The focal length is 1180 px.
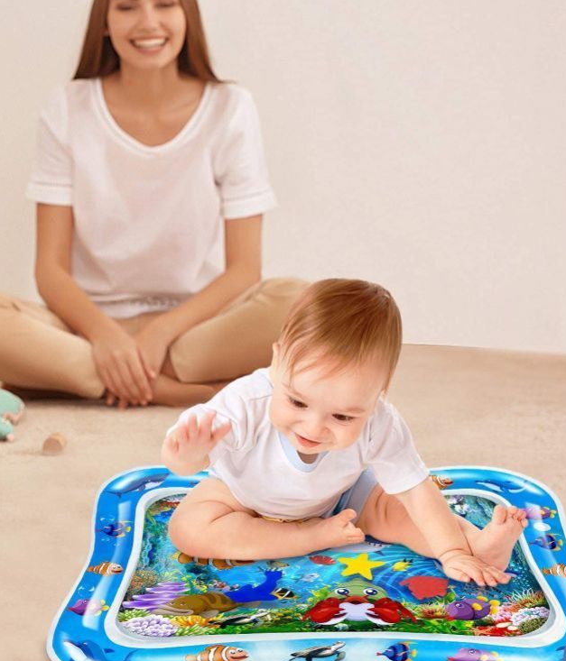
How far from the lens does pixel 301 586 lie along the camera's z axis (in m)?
1.32

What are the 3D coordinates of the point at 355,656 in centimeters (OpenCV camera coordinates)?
(7, 32, 117)

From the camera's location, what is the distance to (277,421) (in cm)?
132

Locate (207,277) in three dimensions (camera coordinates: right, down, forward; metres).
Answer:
(-0.15, -0.11, 2.36)

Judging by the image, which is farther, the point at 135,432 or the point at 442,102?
the point at 442,102

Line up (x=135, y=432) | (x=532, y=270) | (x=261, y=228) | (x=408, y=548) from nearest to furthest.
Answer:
(x=408, y=548), (x=135, y=432), (x=261, y=228), (x=532, y=270)

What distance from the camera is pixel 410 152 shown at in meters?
2.72

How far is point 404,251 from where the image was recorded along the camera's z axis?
2.76 metres

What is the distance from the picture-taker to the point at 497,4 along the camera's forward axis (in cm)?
265

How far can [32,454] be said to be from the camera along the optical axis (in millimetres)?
1837

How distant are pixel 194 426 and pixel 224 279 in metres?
1.01

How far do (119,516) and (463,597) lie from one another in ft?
1.57

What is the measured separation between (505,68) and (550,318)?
58cm

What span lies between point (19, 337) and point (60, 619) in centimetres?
95

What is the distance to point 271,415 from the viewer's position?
134 centimetres

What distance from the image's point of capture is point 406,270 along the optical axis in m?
2.77

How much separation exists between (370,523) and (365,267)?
1384 mm

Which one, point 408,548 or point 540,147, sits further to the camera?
point 540,147

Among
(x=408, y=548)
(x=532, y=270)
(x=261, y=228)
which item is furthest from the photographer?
(x=532, y=270)

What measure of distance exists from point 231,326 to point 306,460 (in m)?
0.81

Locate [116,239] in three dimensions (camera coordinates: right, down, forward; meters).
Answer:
(-0.33, -0.18, 2.32)

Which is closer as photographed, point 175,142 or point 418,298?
point 175,142

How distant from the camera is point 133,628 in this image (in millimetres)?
1233
